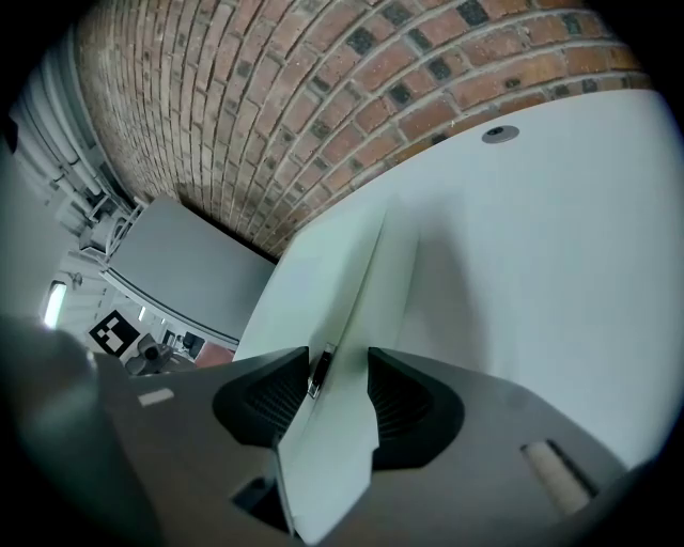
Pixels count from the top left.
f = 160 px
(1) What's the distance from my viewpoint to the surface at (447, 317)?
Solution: It's 4.2 in away.
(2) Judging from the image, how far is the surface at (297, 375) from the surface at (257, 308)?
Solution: ~21.7 in
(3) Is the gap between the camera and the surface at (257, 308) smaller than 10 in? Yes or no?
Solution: no
